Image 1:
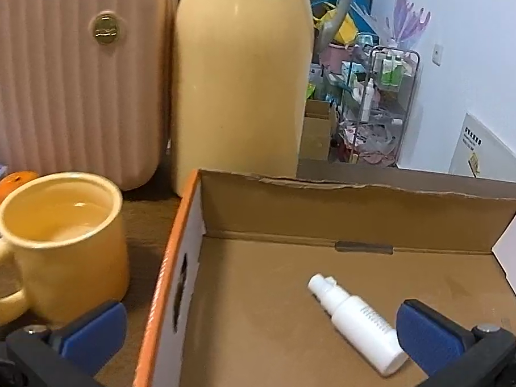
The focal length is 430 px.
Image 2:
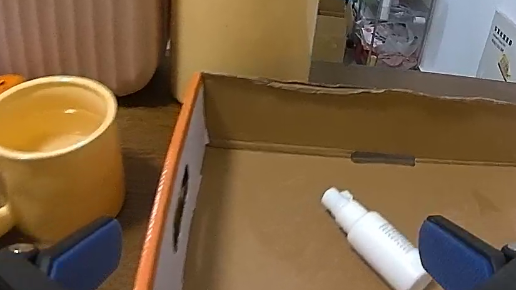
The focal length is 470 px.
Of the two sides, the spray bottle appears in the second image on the right.
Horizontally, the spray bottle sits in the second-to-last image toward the right.
